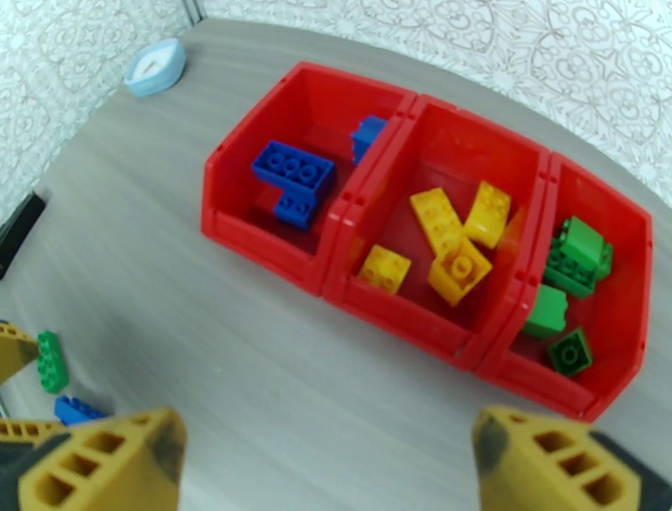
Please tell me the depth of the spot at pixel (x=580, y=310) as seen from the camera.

9.9 inches

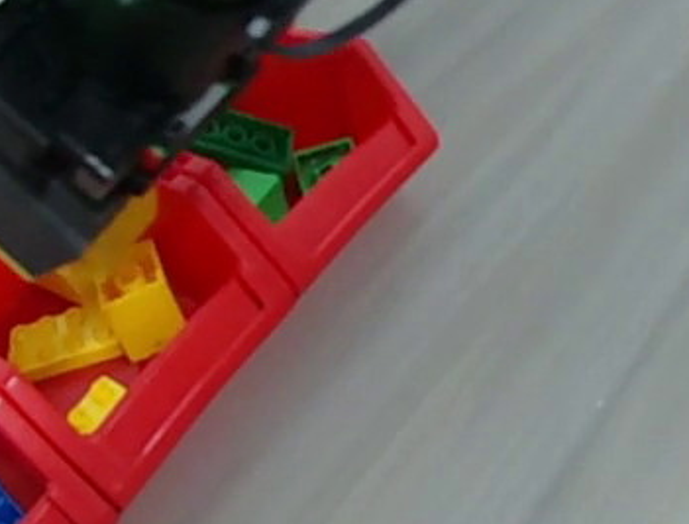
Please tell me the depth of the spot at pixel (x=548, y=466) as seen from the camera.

12.3 inches

